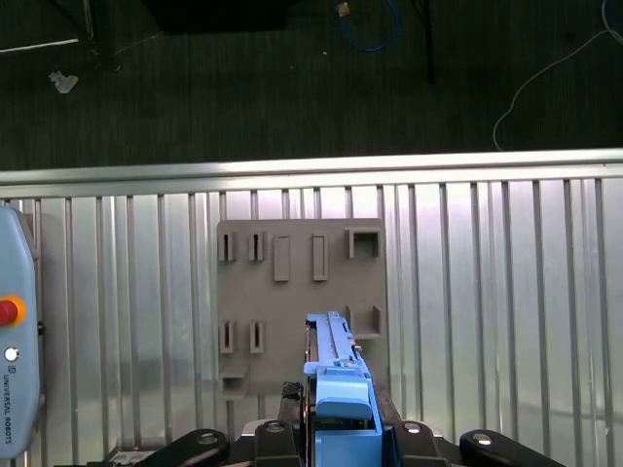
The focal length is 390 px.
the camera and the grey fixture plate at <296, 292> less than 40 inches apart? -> Yep
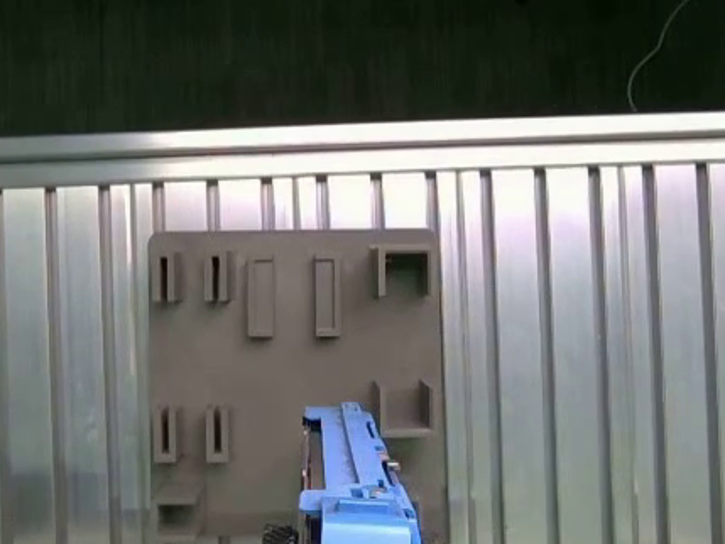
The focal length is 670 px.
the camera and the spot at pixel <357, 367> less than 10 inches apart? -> Nope
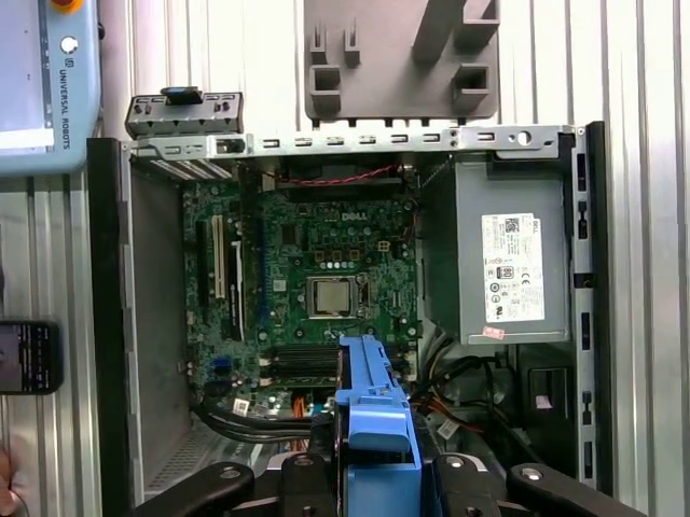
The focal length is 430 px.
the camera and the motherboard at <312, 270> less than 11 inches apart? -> Nope
